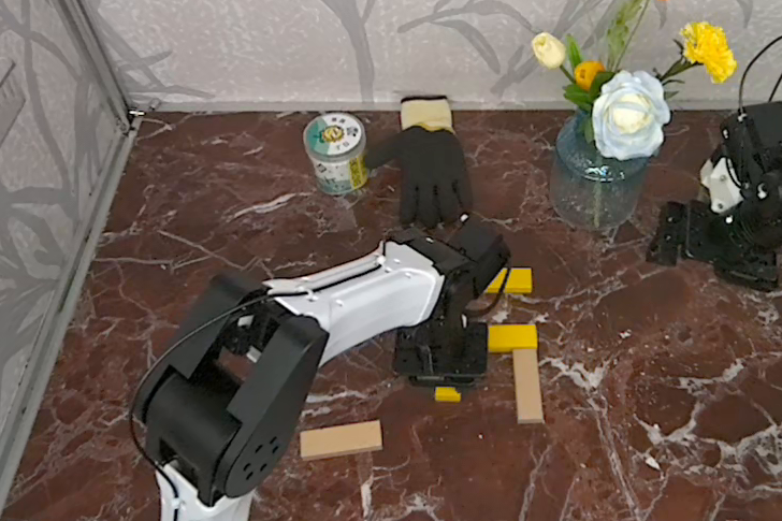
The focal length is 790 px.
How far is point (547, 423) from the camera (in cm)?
91.4
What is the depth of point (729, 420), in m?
0.917
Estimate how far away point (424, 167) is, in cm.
115.3
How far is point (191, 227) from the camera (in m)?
1.097
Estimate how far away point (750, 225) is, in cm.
74.3
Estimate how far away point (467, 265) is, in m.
0.717
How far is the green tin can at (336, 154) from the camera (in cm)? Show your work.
Edges: (329, 111), (343, 196)
Physical size ≈ 12.1 cm
Size in the image = √((343 − 329)² + (196 − 111)²) = 86 px
Depth = focal length × physical size / size in the image = 790 × 12.1 / 86 = 111.2 cm
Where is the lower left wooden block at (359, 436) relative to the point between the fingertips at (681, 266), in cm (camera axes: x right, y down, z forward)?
-36.6, 19.2, -0.4
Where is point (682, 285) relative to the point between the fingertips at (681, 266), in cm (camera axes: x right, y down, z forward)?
3.9, 4.0, 13.8
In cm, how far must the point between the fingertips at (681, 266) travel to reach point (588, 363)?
17.0
